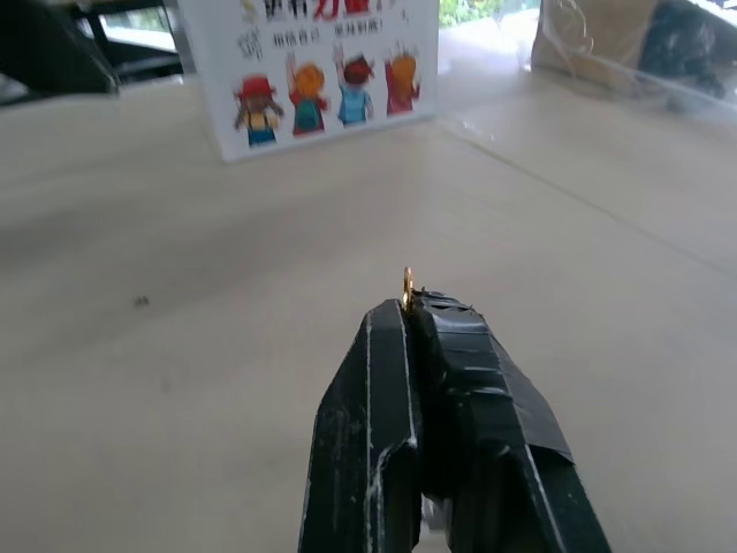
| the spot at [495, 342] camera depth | 0.073 meters |
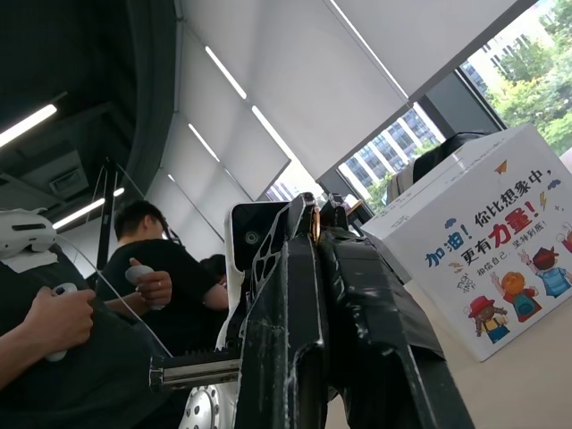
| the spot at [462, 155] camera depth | 0.350 meters |
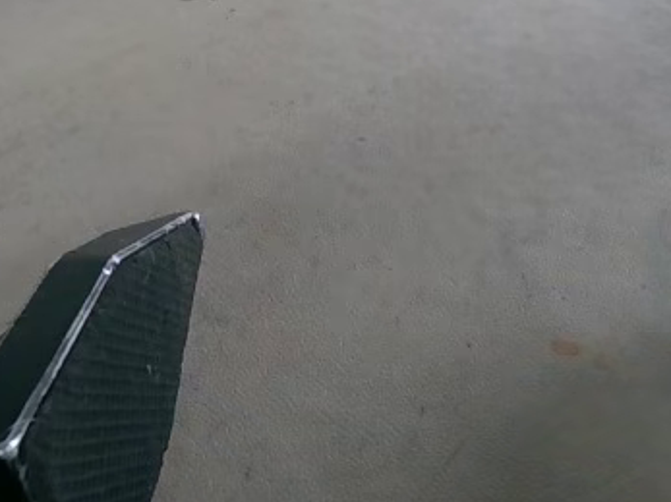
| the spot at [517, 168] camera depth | 0.131 meters |
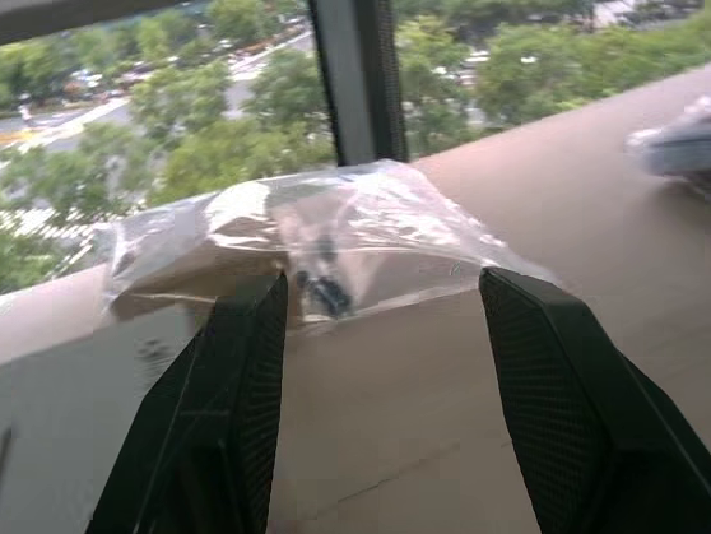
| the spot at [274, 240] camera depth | 0.305 meters |
